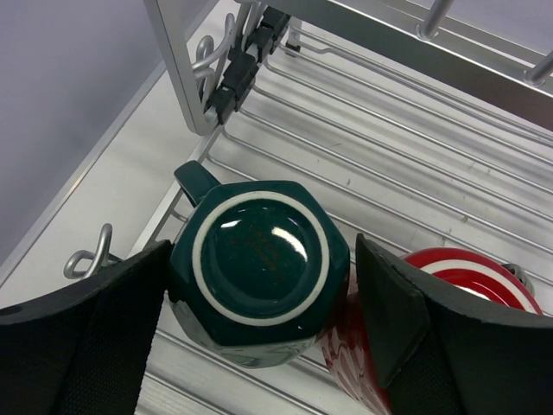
In the camera image, which one lacks the other on its right side: the red cup located at (471, 276) or the dark green cup located at (259, 251)?
1) the red cup
2) the dark green cup
1
If a tape measure were stretched from the dark green cup located at (259, 251) to the red cup located at (471, 276), which way would it unroll in the image, left or right?
1) right
2) left
1
